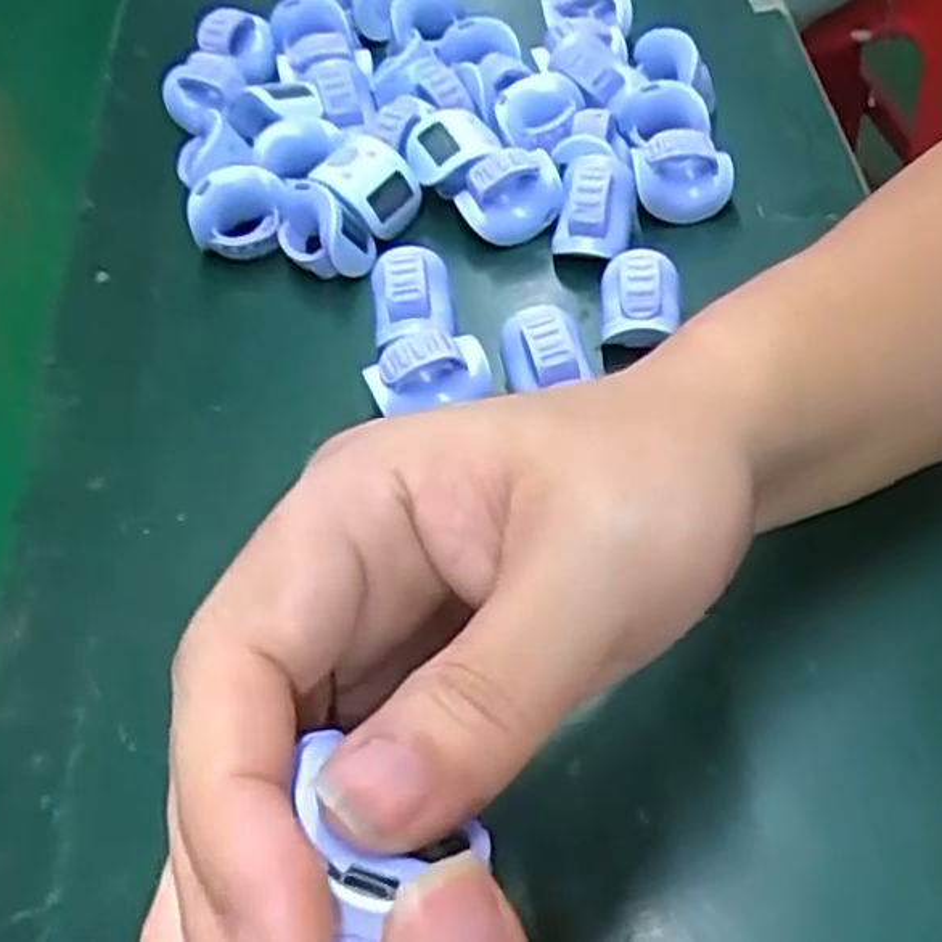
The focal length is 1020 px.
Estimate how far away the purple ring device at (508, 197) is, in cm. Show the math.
Edges: (453, 197), (563, 197)
Physical size: about 4.5 cm
Apparent size = 563 - 453 = 110 px
Distance from the camera = focal length * physical size / apparent size = 1020 * 4.5 / 110 = 41.7 cm
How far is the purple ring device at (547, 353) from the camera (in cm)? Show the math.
Edges: (500, 355), (581, 338)
Physical size: about 2.9 cm
Apparent size = sqrt((581 - 500)^2 + (355 - 338)^2) = 83 px
Distance from the camera = focal length * physical size / apparent size = 1020 * 2.9 / 83 = 35.6 cm
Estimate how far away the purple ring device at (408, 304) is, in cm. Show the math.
Edges: (434, 251), (376, 347)
Physical size: about 4.2 cm
Apparent size = sqrt((434 - 376)^2 + (347 - 251)^2) = 112 px
Distance from the camera = focal length * physical size / apparent size = 1020 * 4.2 / 112 = 38.2 cm
